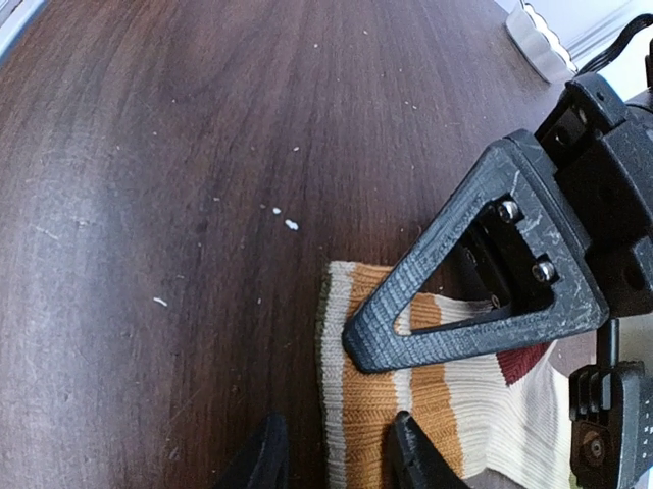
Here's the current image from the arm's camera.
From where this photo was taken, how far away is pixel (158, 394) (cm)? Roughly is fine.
8 cm
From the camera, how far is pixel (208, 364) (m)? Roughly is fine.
0.09 m
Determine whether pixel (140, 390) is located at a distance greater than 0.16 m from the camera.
nope
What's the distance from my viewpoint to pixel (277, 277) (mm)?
111 mm
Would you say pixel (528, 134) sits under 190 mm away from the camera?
yep
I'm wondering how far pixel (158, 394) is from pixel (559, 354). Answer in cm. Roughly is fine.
23 cm
